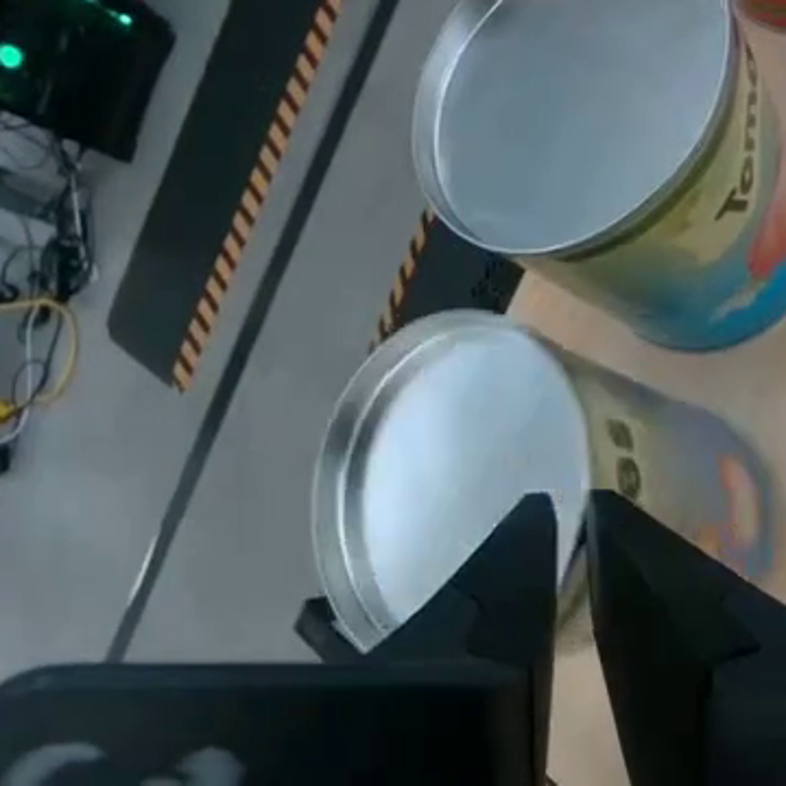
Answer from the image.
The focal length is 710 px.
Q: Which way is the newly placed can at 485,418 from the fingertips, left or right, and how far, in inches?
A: Left: 0.5 inches
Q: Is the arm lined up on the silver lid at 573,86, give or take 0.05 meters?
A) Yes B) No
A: B
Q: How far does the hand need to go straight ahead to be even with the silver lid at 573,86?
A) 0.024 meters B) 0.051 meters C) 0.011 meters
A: B
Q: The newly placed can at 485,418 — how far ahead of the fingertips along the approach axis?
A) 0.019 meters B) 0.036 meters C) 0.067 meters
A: A
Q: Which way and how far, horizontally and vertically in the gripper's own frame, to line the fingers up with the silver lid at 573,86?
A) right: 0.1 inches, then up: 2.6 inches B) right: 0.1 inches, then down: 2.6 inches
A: A
